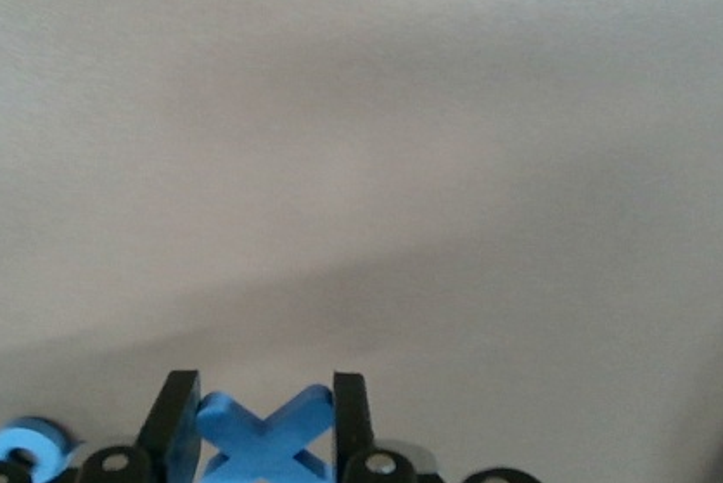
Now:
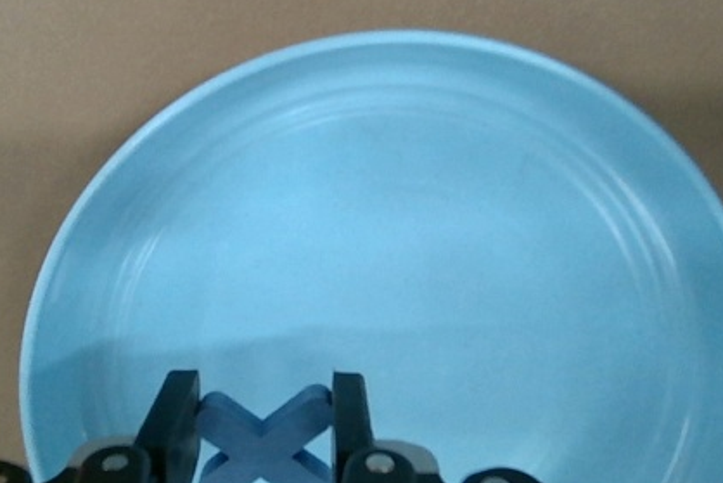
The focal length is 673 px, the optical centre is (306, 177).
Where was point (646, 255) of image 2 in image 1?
out of view
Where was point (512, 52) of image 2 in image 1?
out of view
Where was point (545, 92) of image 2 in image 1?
out of view
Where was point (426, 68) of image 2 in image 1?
out of view
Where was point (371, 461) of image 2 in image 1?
on the gripper
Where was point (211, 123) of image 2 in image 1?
out of view
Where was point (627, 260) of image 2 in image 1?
out of view
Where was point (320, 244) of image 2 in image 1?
out of view
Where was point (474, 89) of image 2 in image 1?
out of view
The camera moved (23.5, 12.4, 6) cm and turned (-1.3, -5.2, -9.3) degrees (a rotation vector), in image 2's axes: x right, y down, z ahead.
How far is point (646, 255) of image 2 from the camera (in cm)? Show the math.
In image 1: out of view, so can't triangulate
Depth by eye: about 18.5 cm
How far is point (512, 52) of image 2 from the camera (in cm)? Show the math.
In image 1: out of view, so can't triangulate
Depth by eye: about 15.8 cm
